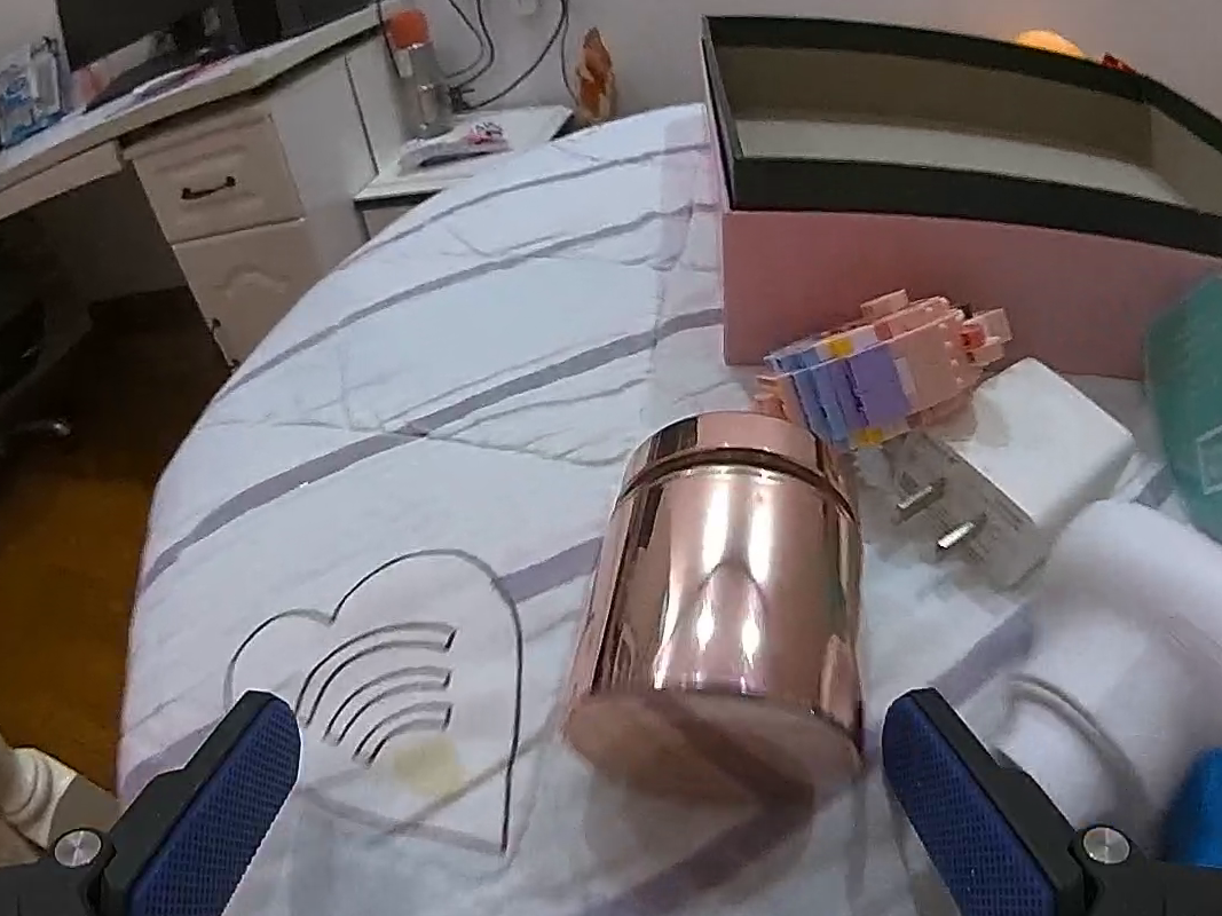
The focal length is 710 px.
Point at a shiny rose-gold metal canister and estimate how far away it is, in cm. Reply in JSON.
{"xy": [723, 605], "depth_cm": 9.3}
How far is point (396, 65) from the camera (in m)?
1.10
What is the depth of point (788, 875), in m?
0.10
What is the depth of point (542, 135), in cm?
111.5
